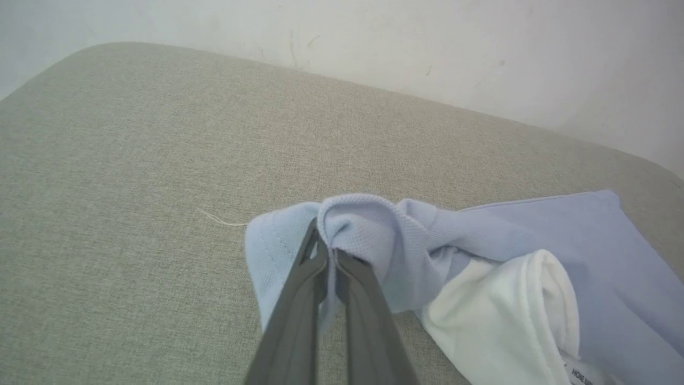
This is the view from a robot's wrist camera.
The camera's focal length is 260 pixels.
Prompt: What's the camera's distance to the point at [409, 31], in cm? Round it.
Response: 47 cm.

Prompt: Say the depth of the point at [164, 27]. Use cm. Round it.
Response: 50 cm.

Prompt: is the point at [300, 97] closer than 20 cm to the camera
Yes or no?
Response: No.

